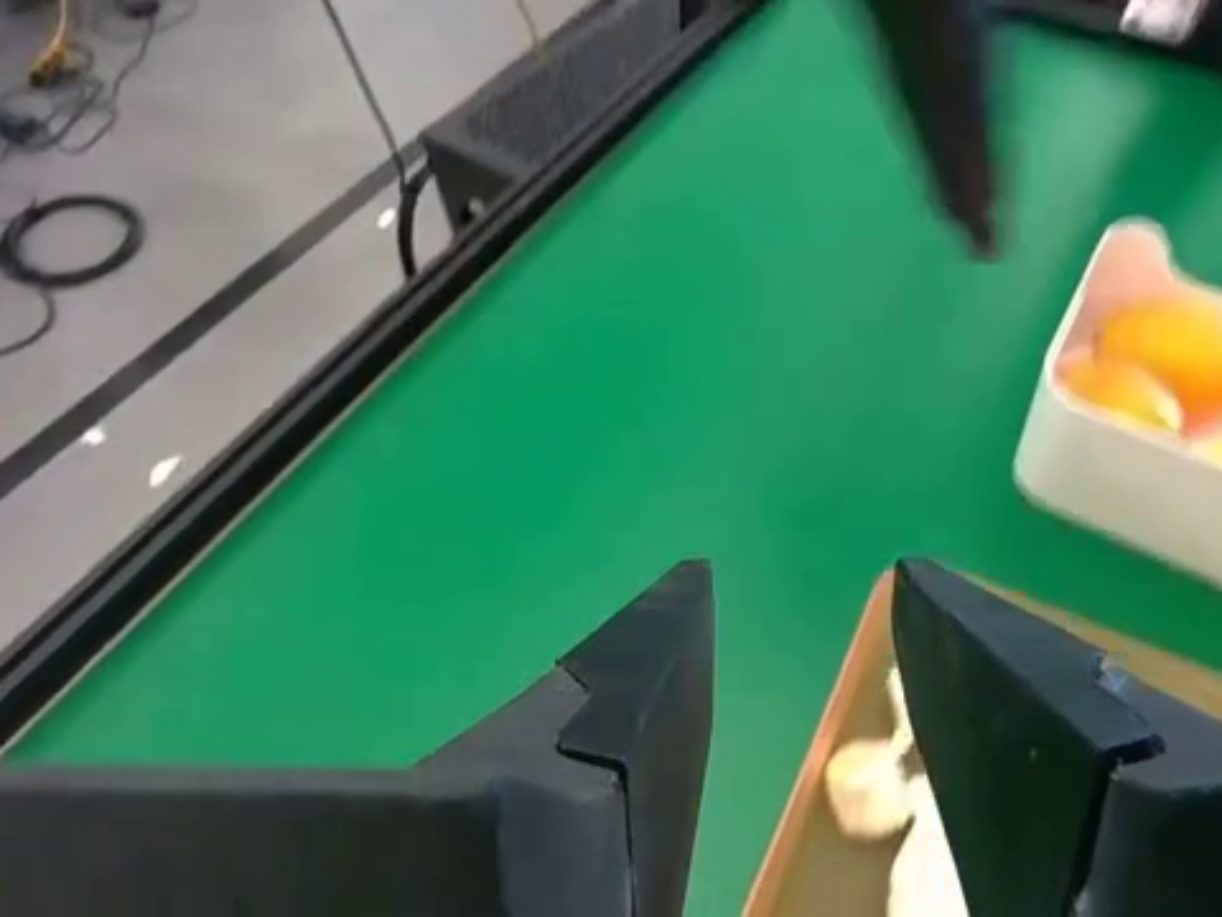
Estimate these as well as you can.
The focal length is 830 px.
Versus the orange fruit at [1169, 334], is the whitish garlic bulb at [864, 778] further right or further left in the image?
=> left
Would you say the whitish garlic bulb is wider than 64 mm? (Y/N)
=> N
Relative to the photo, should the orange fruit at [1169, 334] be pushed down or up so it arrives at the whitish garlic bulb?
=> down
